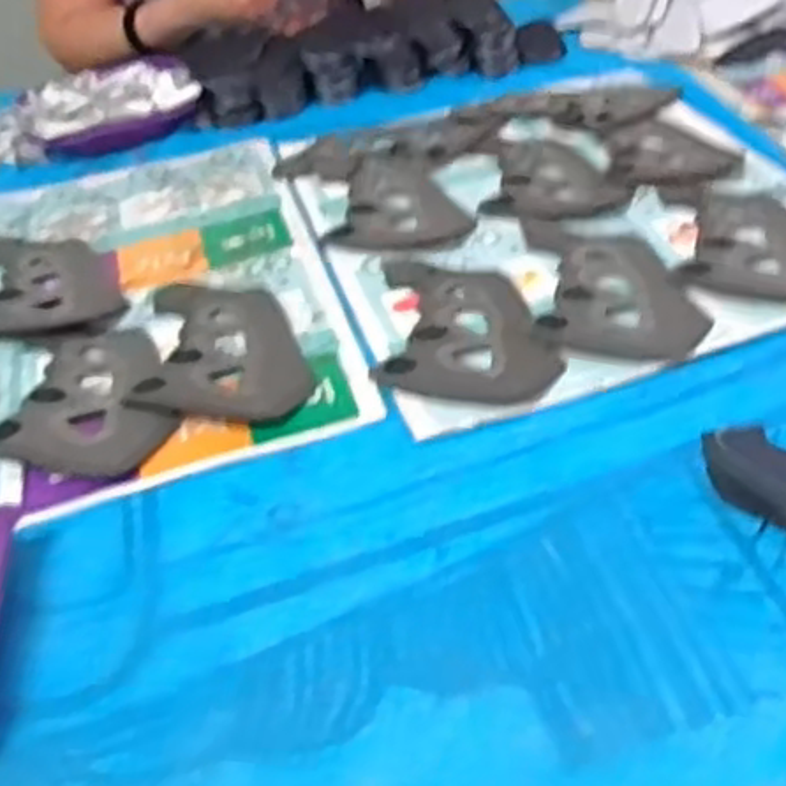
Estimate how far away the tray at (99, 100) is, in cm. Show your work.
Edge pixels: (21, 129), (201, 86)
Real size ≈ 20.4 cm
Apparent size = √((201 - 21)² + (129 - 86)²) = 185 px
Focal length ≈ 1090 px
Depth = focal length × real size / apparent size = 1090 × 20.4 / 185 = 120.2 cm
